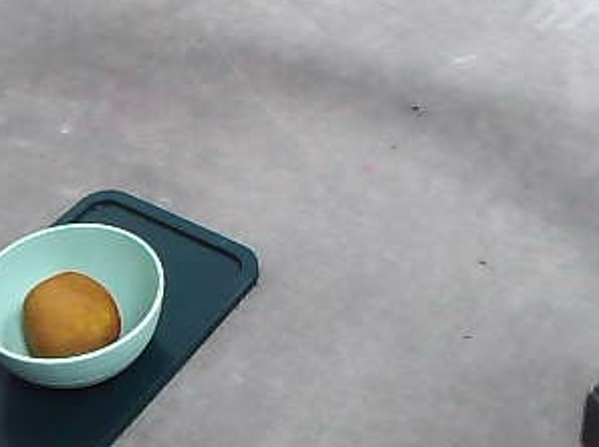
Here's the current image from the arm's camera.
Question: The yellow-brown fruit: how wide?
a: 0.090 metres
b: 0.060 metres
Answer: b

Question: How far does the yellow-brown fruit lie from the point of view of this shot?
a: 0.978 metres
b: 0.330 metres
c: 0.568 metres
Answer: c

